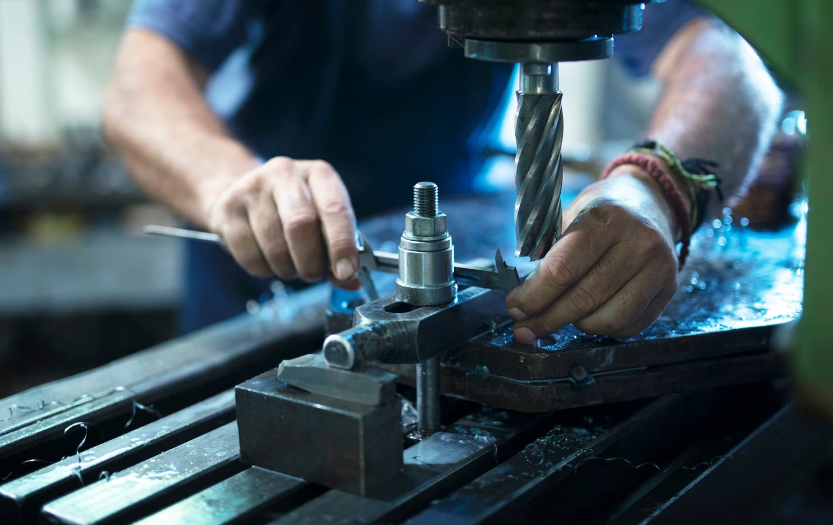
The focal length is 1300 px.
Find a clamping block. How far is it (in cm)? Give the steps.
Pixel: (318, 434)
Endpoints: (238, 413), (402, 457)
Size in the image = √((402 - 238)² + (457 - 413)²) = 170 px
True size ≈ 10.4 cm
Distance from the camera = focal length · true size / size in the image = 1300 · 10.4 / 170 = 79.5 cm
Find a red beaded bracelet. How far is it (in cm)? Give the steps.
Pixel: (666, 192)
Endpoints: (631, 153), (690, 242)
Size in the image = √((690 - 631)² + (242 - 153)²) = 107 px
True size ≈ 8.2 cm
Distance from the camera = focal length · true size / size in the image = 1300 · 8.2 / 107 = 99.6 cm
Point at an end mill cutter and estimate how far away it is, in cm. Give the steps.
Pixel: (538, 161)
Endpoints: (536, 259), (540, 62)
Size in the image = √((540 - 536)² + (259 - 62)²) = 197 px
True size ≈ 12.9 cm
Distance from the camera = focal length · true size / size in the image = 1300 · 12.9 / 197 = 85.1 cm
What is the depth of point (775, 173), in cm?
124.9
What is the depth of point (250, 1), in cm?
132.7
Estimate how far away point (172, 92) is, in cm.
130.4
